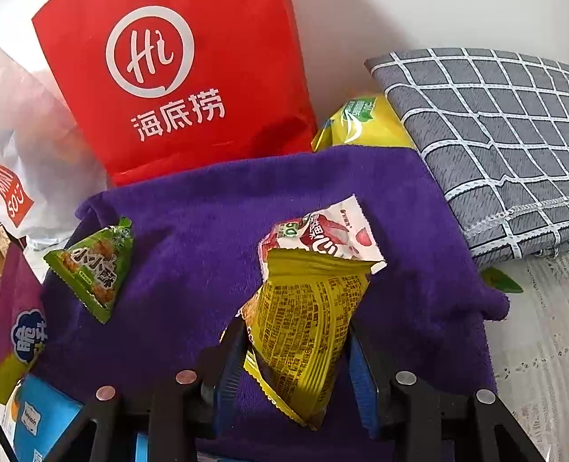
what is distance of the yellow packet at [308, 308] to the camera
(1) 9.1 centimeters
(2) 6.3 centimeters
(1)
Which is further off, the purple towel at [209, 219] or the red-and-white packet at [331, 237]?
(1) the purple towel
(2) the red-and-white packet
(1)
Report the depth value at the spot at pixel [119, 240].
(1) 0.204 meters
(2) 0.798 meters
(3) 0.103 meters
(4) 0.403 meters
(1)
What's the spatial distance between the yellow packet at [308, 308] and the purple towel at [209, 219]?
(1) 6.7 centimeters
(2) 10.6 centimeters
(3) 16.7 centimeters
(3)
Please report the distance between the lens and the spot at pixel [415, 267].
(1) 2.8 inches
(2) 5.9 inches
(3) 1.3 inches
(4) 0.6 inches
(2)
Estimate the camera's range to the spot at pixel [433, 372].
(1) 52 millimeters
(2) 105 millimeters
(2)
